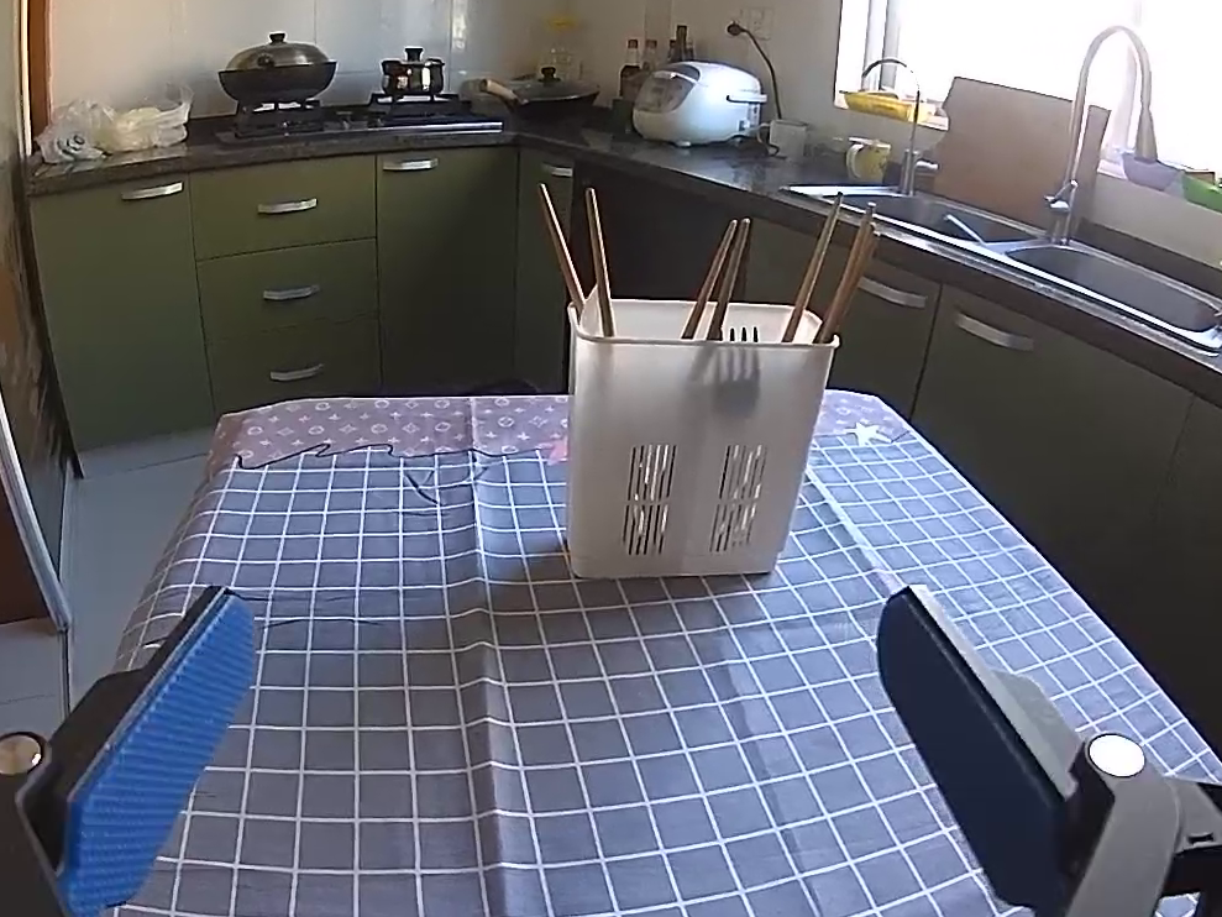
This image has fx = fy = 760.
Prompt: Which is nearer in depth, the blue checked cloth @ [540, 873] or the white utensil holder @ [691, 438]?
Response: blue checked cloth

